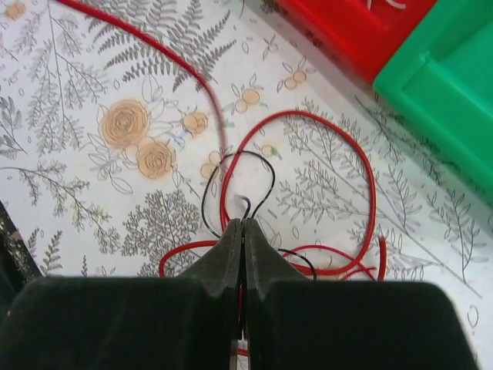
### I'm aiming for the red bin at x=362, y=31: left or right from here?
The answer is right.

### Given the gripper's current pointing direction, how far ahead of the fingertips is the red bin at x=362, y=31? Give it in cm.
Estimated 9.2 centimetres.

